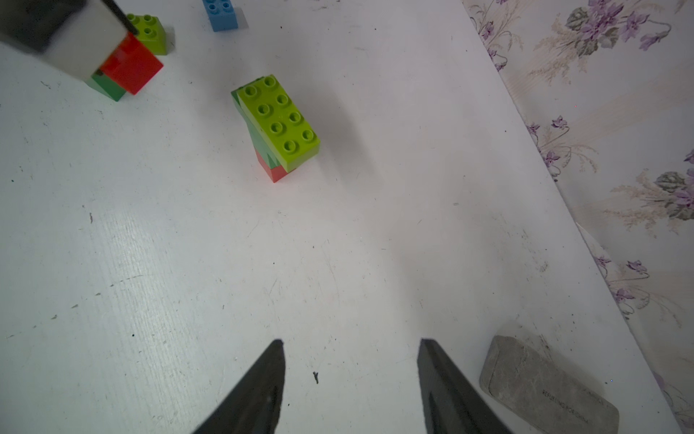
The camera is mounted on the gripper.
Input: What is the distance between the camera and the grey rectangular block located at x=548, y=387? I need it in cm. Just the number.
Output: 28.0
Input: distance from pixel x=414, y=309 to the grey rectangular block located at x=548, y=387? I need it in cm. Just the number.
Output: 17.0
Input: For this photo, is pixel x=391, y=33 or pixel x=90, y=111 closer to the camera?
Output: pixel x=90, y=111
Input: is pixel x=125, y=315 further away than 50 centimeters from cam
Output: no
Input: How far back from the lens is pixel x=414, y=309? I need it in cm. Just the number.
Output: 29.7
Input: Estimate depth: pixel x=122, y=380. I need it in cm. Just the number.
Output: 22.1
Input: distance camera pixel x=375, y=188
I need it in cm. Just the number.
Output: 31.9
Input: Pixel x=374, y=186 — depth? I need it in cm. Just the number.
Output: 31.9
